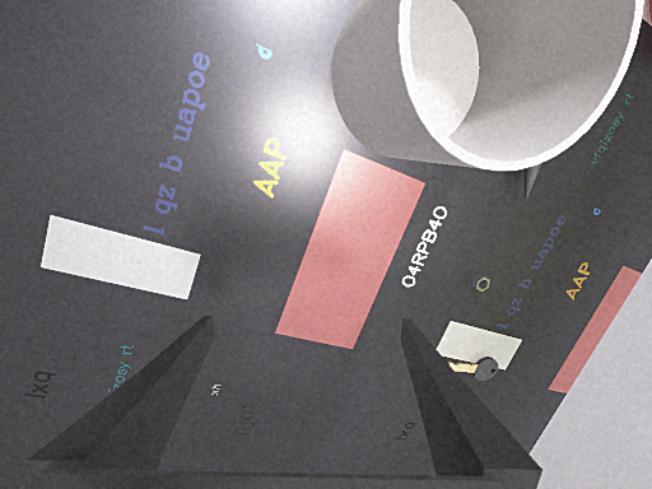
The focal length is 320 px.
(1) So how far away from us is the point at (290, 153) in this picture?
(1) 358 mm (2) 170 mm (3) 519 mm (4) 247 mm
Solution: (2) 170 mm
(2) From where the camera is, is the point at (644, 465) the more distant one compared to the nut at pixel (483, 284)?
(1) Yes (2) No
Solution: (1) Yes
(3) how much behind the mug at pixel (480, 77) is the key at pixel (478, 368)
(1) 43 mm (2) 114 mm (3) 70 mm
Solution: (3) 70 mm
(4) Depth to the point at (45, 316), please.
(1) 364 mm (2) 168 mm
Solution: (2) 168 mm
